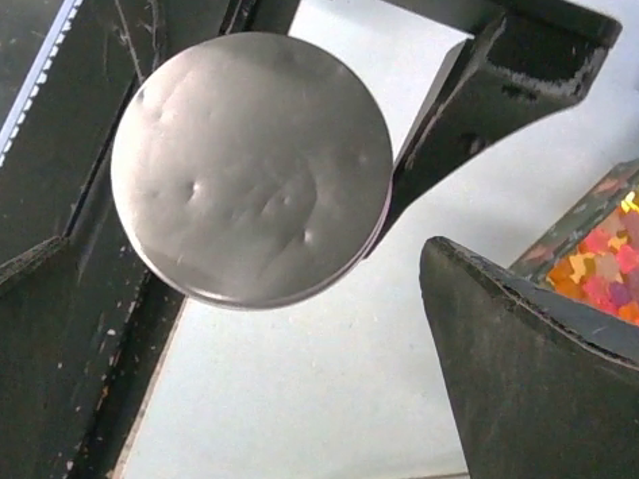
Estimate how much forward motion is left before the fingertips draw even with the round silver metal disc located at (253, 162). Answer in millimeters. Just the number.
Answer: 29
